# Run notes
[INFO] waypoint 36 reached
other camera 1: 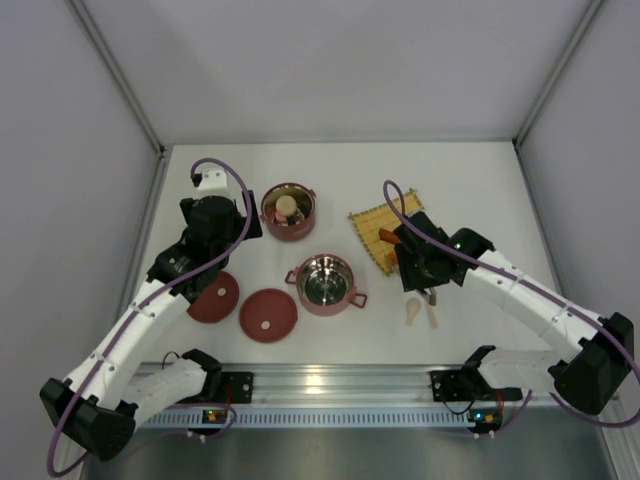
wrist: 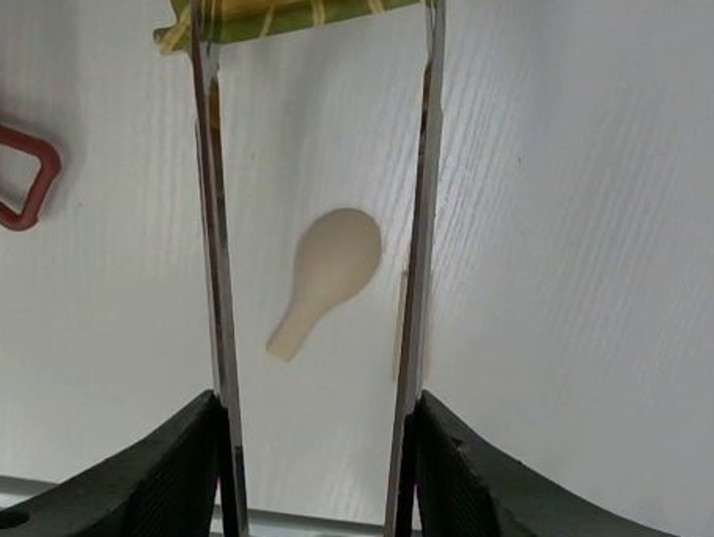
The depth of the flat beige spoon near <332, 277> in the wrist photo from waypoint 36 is 273 millimetres.
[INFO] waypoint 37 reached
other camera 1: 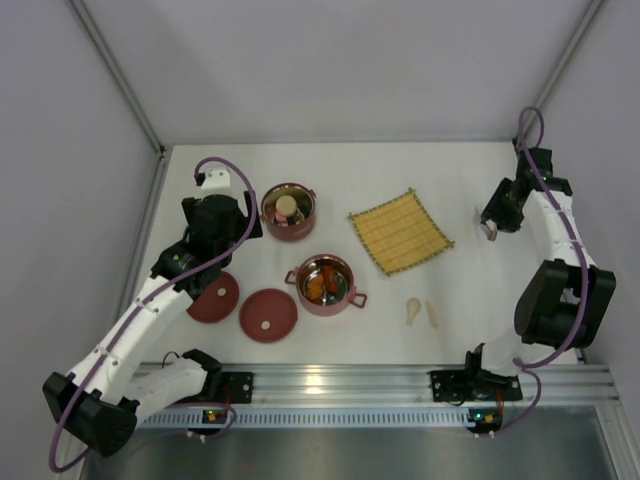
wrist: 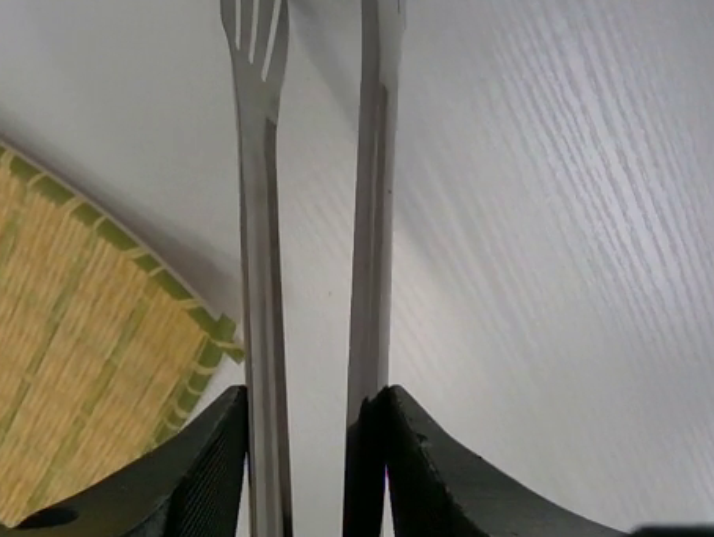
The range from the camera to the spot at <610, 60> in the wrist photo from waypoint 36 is 254 millimetres.
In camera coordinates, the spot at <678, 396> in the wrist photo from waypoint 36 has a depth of 313 millimetres.
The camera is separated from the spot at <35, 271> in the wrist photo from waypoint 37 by 281 millimetres.
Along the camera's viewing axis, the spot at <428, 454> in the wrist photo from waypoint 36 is 114 millimetres out.
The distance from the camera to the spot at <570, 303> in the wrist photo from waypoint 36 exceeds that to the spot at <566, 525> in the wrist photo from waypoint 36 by 217 millimetres.
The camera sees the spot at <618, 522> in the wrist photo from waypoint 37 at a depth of 290 millimetres.
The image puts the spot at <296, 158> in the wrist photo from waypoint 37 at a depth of 253 millimetres.
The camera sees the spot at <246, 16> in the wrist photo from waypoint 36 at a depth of 218 millimetres.
